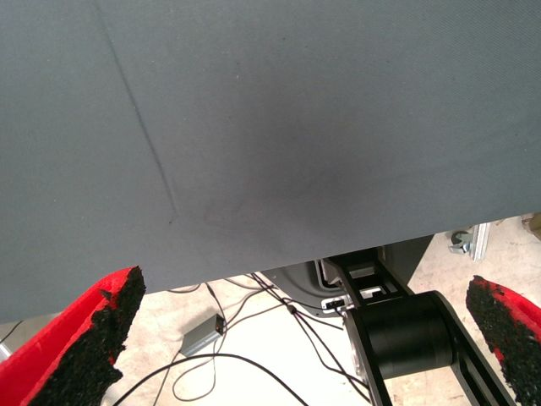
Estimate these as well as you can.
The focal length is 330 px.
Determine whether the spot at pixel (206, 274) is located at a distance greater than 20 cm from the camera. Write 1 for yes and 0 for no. 1
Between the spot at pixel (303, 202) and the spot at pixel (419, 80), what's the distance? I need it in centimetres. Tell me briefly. roughly 12.4 cm
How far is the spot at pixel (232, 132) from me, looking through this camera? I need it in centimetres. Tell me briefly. Around 24.2 cm.
